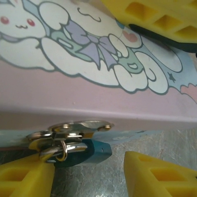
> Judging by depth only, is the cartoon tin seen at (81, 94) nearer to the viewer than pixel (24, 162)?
Yes
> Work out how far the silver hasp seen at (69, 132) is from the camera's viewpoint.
5.5 cm
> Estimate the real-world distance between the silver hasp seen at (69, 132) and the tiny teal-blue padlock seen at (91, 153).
2.4 cm
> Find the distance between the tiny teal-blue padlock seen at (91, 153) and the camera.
7.3 cm
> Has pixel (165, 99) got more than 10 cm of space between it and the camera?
No
